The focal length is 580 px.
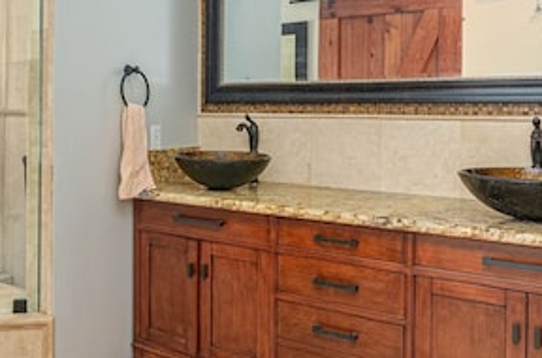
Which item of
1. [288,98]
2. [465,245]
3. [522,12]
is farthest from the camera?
[288,98]

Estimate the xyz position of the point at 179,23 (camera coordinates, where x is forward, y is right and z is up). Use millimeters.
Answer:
(2927, -471, 804)

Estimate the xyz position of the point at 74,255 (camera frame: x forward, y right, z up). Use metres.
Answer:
(2.35, -0.81, -0.31)

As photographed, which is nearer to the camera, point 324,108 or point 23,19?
point 23,19

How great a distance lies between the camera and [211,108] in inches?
123

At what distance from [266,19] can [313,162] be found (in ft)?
2.48

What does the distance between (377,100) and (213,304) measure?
1159mm

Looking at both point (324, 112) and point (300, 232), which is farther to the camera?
point (324, 112)

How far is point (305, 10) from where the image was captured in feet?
9.39

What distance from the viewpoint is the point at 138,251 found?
267 centimetres

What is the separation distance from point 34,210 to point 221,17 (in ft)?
4.71

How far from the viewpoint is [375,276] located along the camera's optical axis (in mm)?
2202

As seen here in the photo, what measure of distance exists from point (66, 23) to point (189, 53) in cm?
92

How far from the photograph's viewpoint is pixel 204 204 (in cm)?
243

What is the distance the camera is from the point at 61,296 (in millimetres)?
2301

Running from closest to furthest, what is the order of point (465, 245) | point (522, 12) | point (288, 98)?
point (465, 245)
point (522, 12)
point (288, 98)

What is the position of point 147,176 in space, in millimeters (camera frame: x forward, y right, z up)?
(2581, -555, 14)

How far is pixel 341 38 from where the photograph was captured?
111 inches

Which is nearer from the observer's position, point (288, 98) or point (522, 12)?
point (522, 12)

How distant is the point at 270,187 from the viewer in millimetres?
2813

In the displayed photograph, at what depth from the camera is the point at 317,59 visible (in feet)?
9.38

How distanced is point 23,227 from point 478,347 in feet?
5.58

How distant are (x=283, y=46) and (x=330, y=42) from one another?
0.24 m
